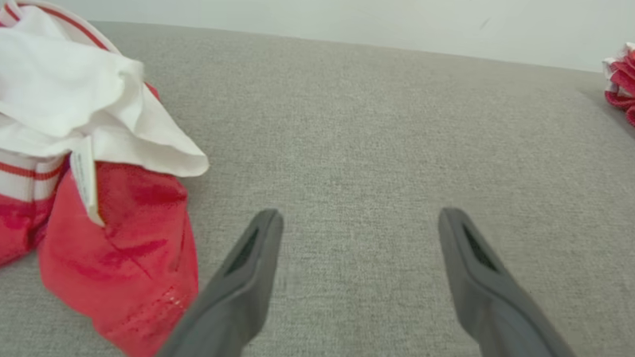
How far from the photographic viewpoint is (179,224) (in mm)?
177

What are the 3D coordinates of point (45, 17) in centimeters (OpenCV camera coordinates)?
(-12.5, -7.4, 18.3)

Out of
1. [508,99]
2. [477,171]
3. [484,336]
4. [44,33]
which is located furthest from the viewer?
[508,99]

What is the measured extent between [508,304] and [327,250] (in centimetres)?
12.0

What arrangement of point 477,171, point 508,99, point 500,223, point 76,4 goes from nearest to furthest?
point 500,223 → point 477,171 → point 508,99 → point 76,4

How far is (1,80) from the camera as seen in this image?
0.156 meters

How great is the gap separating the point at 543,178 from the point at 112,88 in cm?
23.7

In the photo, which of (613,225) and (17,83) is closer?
(17,83)

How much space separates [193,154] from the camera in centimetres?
17.5

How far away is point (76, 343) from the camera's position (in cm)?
15.1

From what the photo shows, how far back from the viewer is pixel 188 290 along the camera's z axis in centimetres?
16.0

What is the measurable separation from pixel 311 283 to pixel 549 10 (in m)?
0.619

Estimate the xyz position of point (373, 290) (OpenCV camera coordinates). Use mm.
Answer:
(25, 49, 173)

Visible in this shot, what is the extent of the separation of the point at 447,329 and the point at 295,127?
151 millimetres

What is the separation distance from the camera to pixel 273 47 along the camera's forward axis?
37.1 cm

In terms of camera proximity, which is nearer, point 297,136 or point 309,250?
point 309,250

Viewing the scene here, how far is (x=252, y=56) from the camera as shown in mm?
347

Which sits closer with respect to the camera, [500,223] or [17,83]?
[17,83]

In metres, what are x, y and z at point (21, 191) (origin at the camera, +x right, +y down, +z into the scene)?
(-0.116, 0.005, 0.160)

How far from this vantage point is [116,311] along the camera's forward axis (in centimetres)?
14.3

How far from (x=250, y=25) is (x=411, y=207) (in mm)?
468

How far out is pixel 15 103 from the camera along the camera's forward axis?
0.153 meters

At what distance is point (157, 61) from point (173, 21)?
30.0cm
